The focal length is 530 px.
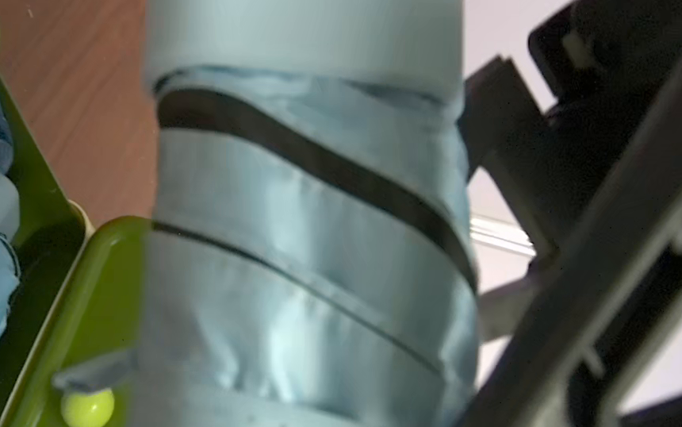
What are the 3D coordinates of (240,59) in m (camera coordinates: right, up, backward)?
(-0.013, 0.018, -0.068)

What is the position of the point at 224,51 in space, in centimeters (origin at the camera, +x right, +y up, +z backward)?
(-1.5, 1.9, -6.8)

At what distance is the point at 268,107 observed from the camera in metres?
0.07

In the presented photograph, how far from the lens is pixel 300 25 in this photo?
70 millimetres

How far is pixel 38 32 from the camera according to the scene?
1.128ft

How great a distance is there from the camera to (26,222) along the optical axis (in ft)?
0.95

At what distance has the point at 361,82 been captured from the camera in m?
0.07

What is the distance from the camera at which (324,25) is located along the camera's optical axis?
0.233 feet

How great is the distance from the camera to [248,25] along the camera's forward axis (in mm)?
69

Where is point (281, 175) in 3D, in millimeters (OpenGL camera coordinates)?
(-8, 4, -67)

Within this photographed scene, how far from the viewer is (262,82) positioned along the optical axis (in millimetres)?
69

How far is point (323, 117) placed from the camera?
7.0 cm
